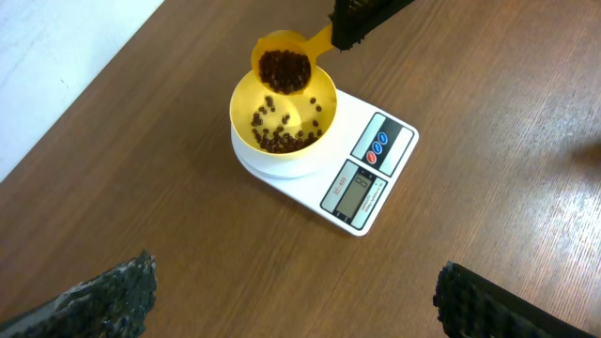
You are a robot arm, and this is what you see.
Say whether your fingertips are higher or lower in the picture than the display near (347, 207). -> lower
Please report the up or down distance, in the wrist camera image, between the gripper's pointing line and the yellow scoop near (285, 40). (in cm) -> up 5.5 centimetres
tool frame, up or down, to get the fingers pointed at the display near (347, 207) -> down
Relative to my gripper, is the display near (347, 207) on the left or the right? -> right
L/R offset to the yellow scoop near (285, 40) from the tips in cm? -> left 1.5 centimetres
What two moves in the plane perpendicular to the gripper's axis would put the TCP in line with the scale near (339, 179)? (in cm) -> right 4.5 centimetres and down 9.8 centimetres
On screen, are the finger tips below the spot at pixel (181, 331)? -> no
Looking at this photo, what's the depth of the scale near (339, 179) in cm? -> approx. 36.1 centimetres
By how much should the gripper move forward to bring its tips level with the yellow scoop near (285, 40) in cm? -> approx. 24.1 centimetres
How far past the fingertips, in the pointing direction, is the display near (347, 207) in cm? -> approx. 22.8 centimetres
